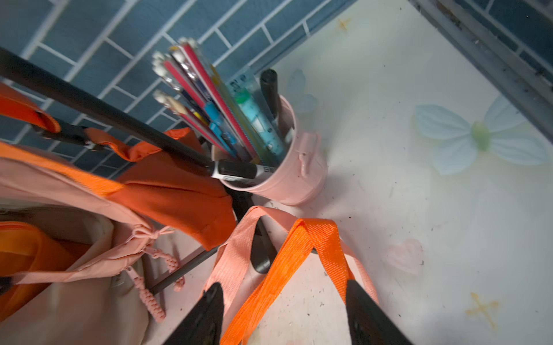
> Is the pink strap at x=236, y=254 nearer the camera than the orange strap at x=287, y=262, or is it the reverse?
orange strap
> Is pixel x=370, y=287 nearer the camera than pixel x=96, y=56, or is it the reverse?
pixel x=370, y=287
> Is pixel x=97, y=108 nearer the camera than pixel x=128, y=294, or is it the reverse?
pixel x=97, y=108
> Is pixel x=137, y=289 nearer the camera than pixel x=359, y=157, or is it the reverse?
pixel x=359, y=157
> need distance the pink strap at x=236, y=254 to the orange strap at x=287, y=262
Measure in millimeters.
69
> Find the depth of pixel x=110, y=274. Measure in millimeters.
281
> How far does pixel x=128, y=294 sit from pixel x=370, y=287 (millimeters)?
370
